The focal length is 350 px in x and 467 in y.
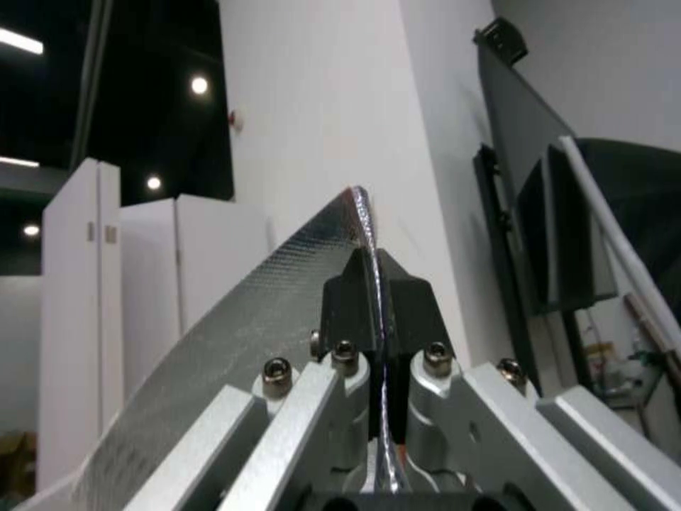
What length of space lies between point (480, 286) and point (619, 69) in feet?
7.29

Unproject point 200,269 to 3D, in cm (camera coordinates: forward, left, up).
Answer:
(137.5, 56.8, -3.4)

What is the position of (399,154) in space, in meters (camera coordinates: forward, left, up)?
(1.135, -0.187, 0.255)

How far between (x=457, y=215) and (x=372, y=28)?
1.975ft

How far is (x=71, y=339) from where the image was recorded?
1.09 metres

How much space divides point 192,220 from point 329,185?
22.23 inches

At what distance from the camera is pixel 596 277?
3.737ft

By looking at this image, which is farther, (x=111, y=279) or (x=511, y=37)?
(x=511, y=37)

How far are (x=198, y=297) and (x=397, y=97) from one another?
92.8 cm

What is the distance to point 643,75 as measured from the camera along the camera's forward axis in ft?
7.41

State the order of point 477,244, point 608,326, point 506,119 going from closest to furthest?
point 506,119
point 477,244
point 608,326

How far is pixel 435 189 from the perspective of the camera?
3.398 feet

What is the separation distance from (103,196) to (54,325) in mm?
389

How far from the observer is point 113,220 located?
1111mm

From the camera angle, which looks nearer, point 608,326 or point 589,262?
point 589,262

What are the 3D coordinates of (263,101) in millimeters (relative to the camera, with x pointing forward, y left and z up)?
(1757, 405, 597)

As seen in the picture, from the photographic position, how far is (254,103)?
181.8 cm

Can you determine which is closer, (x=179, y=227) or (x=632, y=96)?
(x=179, y=227)

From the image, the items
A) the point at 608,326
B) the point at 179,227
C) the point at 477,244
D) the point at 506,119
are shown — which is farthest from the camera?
the point at 608,326

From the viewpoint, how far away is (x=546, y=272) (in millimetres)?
863

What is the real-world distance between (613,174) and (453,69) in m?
0.60

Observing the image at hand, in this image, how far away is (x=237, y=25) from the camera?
200.3 cm

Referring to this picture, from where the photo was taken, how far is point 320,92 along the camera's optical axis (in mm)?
1437
